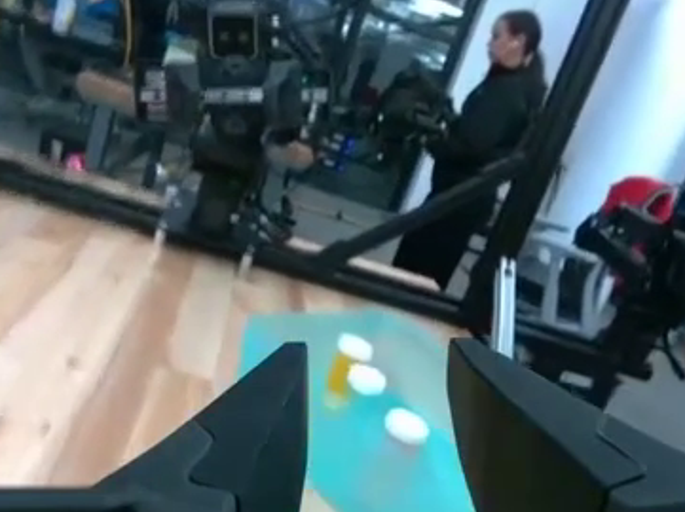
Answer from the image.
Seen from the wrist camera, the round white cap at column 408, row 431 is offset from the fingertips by 1.8 in right.
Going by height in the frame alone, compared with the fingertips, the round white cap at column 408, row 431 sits lower.
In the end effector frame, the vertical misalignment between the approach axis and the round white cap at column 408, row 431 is 7.0 in down.
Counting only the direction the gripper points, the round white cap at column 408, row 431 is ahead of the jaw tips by 9.1 in.
